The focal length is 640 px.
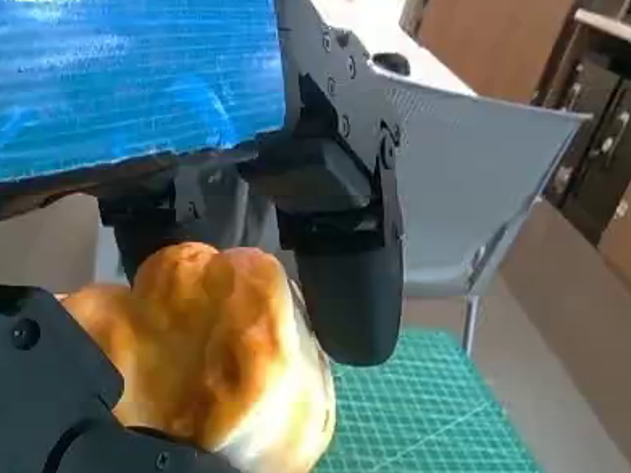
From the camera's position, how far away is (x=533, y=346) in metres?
1.900

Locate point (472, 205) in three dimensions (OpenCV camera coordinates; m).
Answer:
(0.265, -0.052, 1.087)

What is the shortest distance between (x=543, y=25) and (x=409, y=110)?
335.5 centimetres

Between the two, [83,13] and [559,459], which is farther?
[559,459]

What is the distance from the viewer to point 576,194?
289.7cm

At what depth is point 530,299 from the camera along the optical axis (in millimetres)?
2151

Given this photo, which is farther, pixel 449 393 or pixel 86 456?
pixel 449 393

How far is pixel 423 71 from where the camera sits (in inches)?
49.57

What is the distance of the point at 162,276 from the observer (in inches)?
5.36

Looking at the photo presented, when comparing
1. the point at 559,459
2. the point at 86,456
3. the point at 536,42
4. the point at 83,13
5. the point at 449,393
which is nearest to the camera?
the point at 83,13

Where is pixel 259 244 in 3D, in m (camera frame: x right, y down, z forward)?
(-0.101, 0.015, 1.126)

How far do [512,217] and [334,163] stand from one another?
3.493 feet

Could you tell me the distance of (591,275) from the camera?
244.2 cm

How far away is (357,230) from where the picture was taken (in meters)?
0.140

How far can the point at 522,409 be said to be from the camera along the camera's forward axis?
1.623 meters

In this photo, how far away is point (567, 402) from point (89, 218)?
4.925ft

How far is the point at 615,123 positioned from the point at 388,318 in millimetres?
2914

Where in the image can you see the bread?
[213,362]
